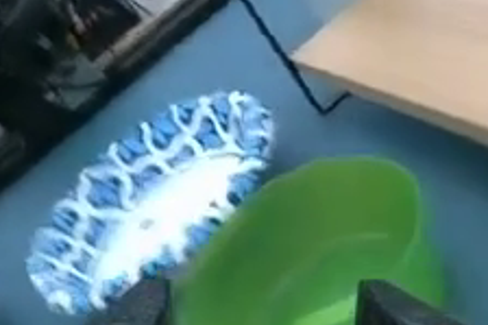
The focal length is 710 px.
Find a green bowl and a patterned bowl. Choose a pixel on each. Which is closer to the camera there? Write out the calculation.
Green bowl: at (325, 234), depth: about 35.1 cm
Patterned bowl: at (164, 184), depth: about 52.7 cm
Compare the depths: 35.1 < 52.7
Closer: green bowl
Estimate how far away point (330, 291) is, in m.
0.337
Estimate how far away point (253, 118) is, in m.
0.434
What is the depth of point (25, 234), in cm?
64.5
